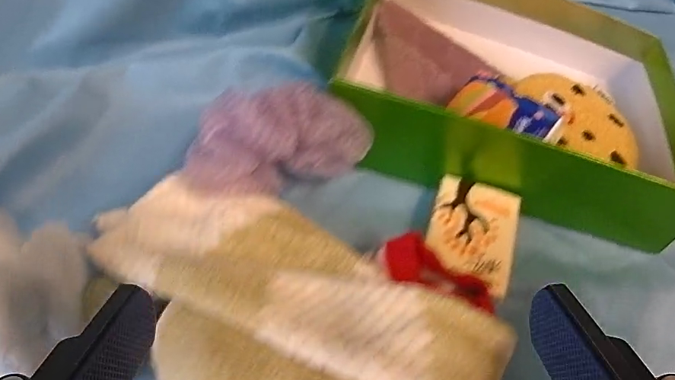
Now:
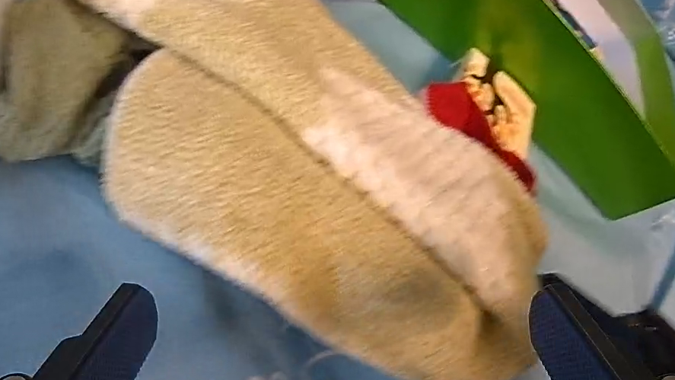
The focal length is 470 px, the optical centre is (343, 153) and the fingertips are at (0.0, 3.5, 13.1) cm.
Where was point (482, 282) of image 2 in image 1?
out of view
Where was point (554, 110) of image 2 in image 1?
[545, 192]
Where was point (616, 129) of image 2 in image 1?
[618, 181]
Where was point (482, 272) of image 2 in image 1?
out of view
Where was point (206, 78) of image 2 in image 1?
[194, 315]
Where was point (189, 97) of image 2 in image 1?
[188, 329]
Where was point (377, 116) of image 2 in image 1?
[315, 302]
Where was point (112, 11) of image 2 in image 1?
[138, 284]
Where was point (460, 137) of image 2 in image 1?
[396, 288]
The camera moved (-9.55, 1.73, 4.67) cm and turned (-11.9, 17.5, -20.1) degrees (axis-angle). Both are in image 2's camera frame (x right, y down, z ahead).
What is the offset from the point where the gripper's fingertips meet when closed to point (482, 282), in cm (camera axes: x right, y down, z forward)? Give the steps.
Same point in image 1: out of view, so can't triangulate
Depth by eye ~ 13.0 cm
Right of the camera ~ 4.1 cm
Down from the camera ~ 3.8 cm
Offset = (right, down, depth) - fingertips = (4.1, 3.8, 13.0) - (0.0, 3.5, 13.1) = (4.1, 0.3, -0.1) cm
Between the fingers? maybe
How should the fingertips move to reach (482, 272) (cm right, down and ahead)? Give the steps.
Same point in image 1: out of view, so can't triangulate
Depth by eye ~ 13.0 cm
Right of the camera ~ 4.1 cm
Down from the camera ~ 3.5 cm
Offset = (right, down, depth) - fingertips = (4.1, 3.5, 13.0) - (0.0, 3.5, 13.1) = (4.1, 0.0, -0.1) cm
Between the fingers? maybe
